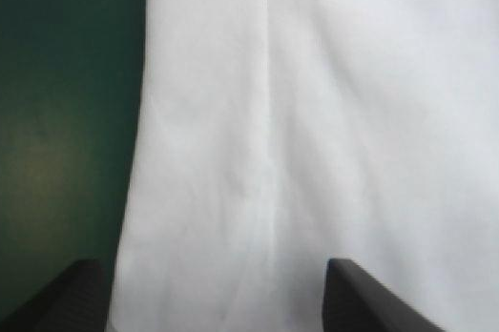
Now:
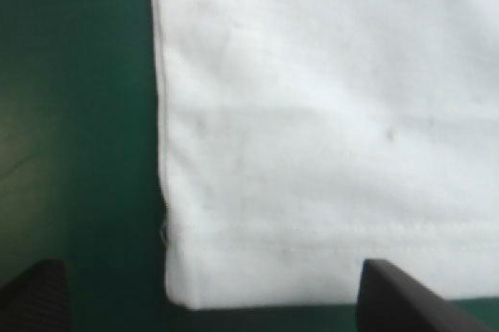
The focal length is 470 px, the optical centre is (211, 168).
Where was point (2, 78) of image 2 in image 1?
out of view
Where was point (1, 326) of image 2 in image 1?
on the gripper
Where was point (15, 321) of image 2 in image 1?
on the gripper
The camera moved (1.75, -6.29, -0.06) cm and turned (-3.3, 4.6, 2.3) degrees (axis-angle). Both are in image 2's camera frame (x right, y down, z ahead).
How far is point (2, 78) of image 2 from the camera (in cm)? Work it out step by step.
Same point in image 1: out of view, so can't triangulate
Depth by eye ≈ 13.7 cm
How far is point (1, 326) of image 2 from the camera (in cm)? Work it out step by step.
Same point in image 1: it moves with the camera, so can't triangulate
Depth by eye ≈ 8.6 cm
